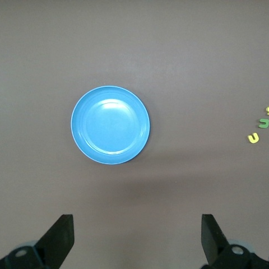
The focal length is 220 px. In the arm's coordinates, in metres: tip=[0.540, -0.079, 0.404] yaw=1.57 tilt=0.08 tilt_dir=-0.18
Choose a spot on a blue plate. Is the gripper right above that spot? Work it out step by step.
Blue plate: pixel (110, 124)
Where the gripper would land: (150, 135)
Gap right in the picture ≈ -0.102 m
Gap up in the picture ≈ 0.030 m
Picture right, in the arm's axes = (cos(yaw), sin(yaw)) = (cos(1.57), sin(1.57)) = (0.001, 1.000)
Picture up, in the arm's axes = (-sin(yaw), cos(yaw)) = (-1.000, 0.001)
Move = gap right × picture right + gap up × picture up = -0.102 × (0.001, 1.000) + 0.030 × (-1.000, 0.001) = (-0.030, -0.102) m
Target = tip + move = (0.540, -0.079) + (-0.030, -0.102) = (0.510, -0.181) m
Length of the move = √((-0.030)² + (-0.102)²) = 0.106 m
Lined up (within 0.02 m)? 0.106 ≥ 0.02, so no
